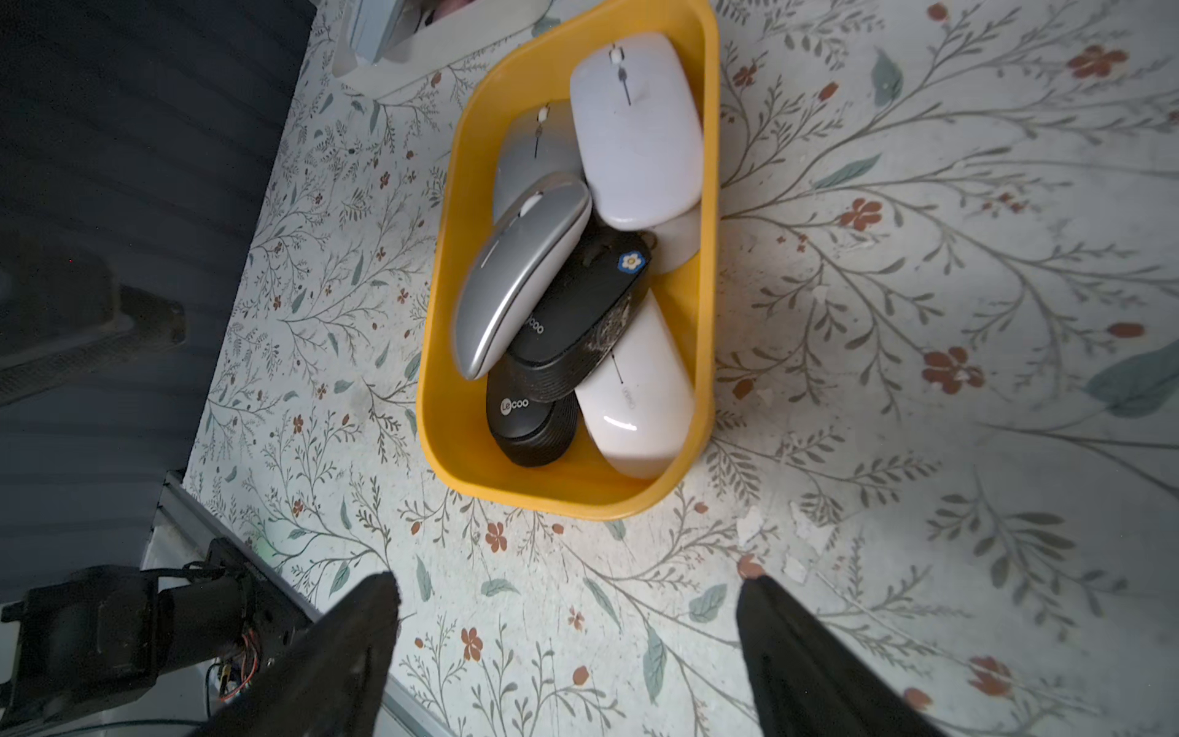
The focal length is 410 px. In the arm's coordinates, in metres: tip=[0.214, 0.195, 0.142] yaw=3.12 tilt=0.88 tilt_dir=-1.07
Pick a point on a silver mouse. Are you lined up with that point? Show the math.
Silver mouse: pixel (517, 280)
Going straight down, the gripper lands at: (713, 537)
Error right in the image ~ -0.058 m
Error up in the image ~ 0.106 m
Image right, in the arm's axes = (cos(yaw), sin(yaw)) = (cos(3.12), sin(3.12)) = (-1.000, 0.022)
Image up, in the arm's axes = (-sin(yaw), cos(yaw)) = (-0.022, -1.000)
Move = error right * image right + error up * image up = -0.058 * (-1.000, 0.022) + 0.106 * (-0.022, -1.000) = (0.056, -0.107) m
Target = tip + move = (0.214, 0.195) + (0.056, -0.107) = (0.270, 0.088) m
Length of the move = sqrt(0.056**2 + (-0.107)**2) = 0.121 m
Lined up (within 0.02 m)? 0.121 >= 0.02, so no
